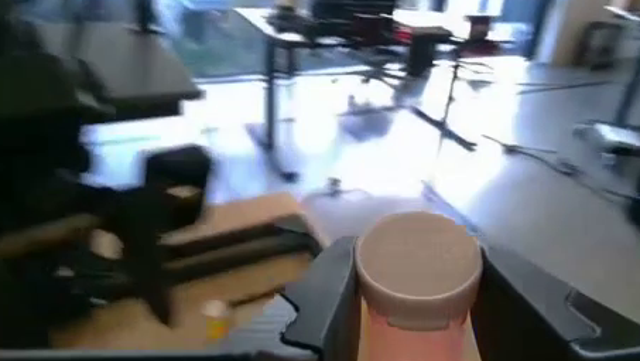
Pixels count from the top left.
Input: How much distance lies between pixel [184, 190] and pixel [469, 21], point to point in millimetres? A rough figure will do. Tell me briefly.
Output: Between pixel [184, 190] and pixel [469, 21], the distance is 2726 millimetres.
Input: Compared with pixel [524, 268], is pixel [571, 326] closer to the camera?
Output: Yes
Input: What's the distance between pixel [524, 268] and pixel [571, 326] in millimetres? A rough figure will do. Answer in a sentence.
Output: Measured in 3D, the distance from pixel [524, 268] to pixel [571, 326] is 22 millimetres.
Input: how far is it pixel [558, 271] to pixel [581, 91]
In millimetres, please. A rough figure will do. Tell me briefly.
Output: From pixel [558, 271] to pixel [581, 91] it is 3038 millimetres.
